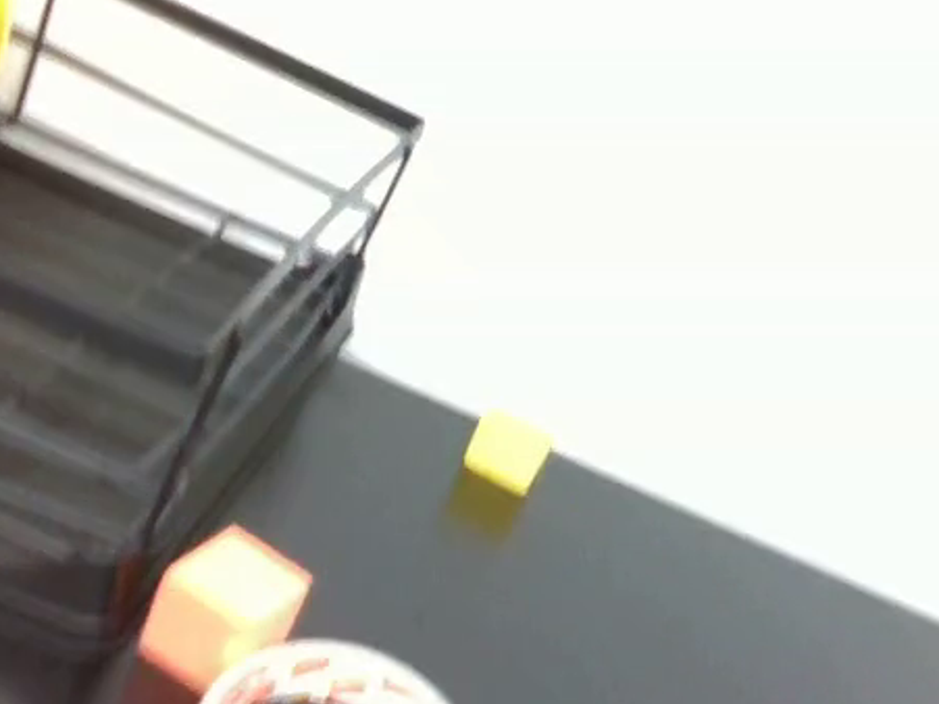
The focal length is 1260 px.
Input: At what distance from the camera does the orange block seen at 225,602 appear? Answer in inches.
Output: Somewhere near 17.2 in.
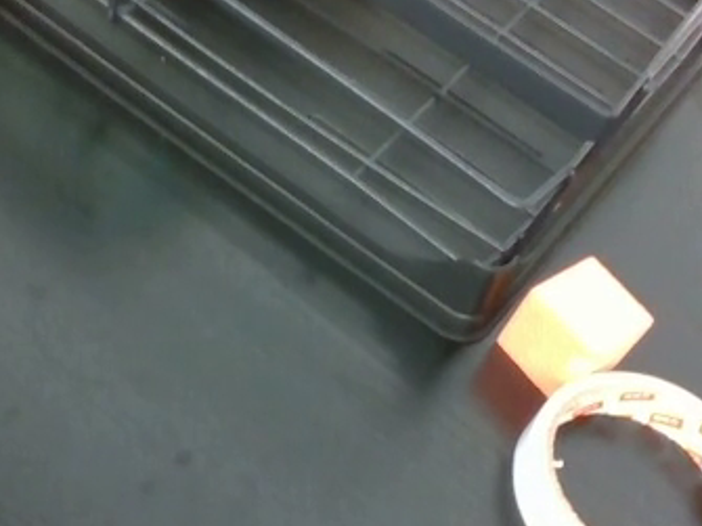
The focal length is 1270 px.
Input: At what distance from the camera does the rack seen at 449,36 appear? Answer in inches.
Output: Somewhere near 17.2 in.
